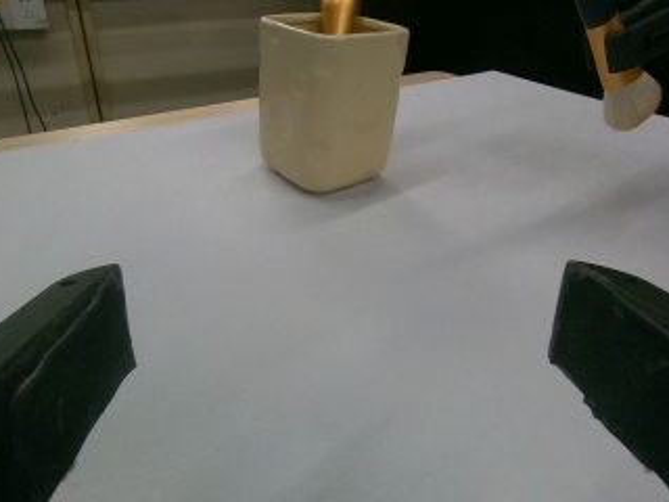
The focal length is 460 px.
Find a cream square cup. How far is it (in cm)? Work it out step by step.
Pixel: (329, 74)
Edge pixels: (334, 36), (334, 189)
Span in the image = 189 - 36 = 153 px
True span ~ 10.1 cm
Distance from the camera = focal length * true span / span in the image = 460 * 10.1 / 153 = 30.4 cm
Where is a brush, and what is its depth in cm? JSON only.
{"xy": [632, 88], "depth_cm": 28.0}
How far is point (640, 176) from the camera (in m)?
0.391
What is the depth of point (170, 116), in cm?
51.5
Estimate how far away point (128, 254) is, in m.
0.264
